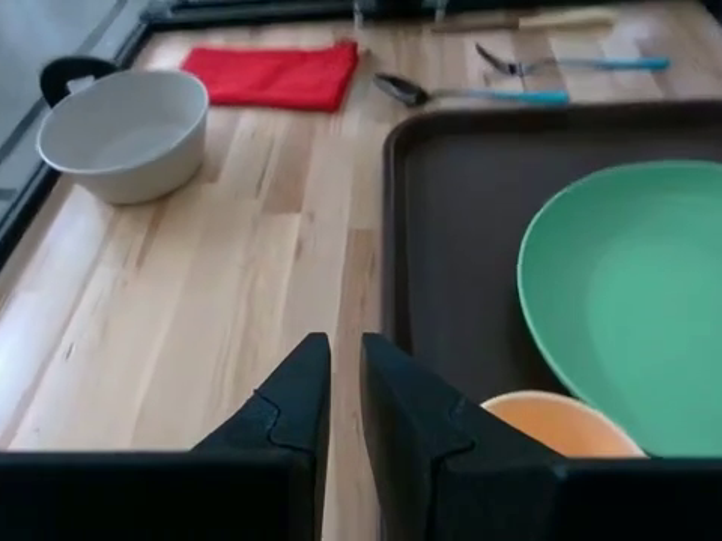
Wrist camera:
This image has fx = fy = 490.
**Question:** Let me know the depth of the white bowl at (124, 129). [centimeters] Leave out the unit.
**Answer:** 54.9

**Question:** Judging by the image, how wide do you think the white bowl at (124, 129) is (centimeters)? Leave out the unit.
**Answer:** 16.2

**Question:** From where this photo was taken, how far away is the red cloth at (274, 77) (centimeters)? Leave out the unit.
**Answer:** 60.0

